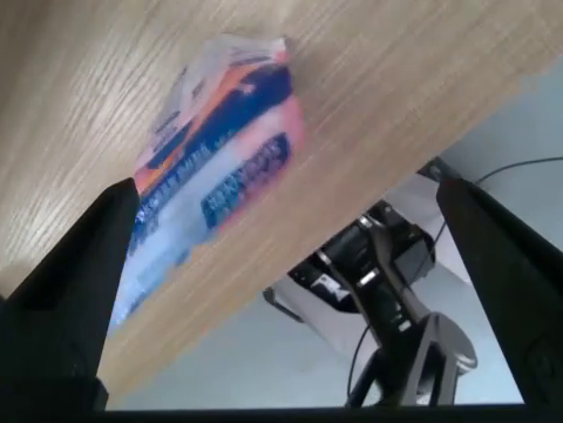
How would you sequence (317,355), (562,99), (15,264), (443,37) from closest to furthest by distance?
1. (443,37)
2. (15,264)
3. (562,99)
4. (317,355)

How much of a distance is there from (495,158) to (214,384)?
4.350ft

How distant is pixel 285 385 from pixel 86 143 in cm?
143.3

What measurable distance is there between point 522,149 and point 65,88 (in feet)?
3.521

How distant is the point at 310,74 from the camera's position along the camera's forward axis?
26.9 centimetres

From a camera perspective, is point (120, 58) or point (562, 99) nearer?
point (120, 58)

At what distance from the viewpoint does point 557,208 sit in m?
1.062

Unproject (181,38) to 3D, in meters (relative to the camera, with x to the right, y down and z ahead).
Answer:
(-0.071, -0.123, 0.264)

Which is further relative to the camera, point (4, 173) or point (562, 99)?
point (562, 99)

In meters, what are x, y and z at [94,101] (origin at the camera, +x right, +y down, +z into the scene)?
(-0.149, -0.088, 0.294)

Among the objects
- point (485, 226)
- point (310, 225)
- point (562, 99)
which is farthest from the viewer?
point (562, 99)

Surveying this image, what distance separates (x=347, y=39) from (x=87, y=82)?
19.9cm

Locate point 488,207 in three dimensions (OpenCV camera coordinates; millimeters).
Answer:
(53, -1, 101)

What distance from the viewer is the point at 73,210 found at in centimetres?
34.9

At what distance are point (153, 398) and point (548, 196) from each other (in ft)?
5.538

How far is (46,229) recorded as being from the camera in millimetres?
365

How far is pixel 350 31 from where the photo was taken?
0.255 meters

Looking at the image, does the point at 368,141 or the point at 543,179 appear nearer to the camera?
the point at 368,141

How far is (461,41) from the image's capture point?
253mm

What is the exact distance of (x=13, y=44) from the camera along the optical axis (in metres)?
0.280

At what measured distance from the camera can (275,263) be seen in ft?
1.157

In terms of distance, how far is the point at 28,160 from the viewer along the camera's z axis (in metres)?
0.328

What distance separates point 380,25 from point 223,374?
5.064ft
